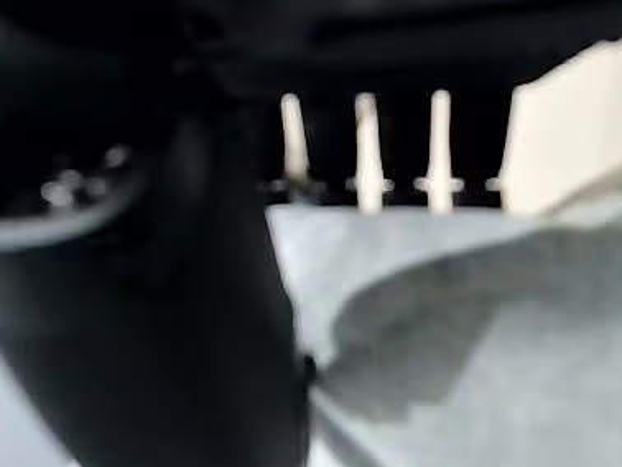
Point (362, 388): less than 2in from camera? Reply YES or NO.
NO
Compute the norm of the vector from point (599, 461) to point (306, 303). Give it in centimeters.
approx. 6.0cm
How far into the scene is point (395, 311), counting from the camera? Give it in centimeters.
approx. 9.8cm
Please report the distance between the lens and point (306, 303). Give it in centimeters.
approx. 10.5cm
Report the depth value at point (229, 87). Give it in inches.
approx. 2.5in
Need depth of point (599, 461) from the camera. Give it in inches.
approx. 3.2in
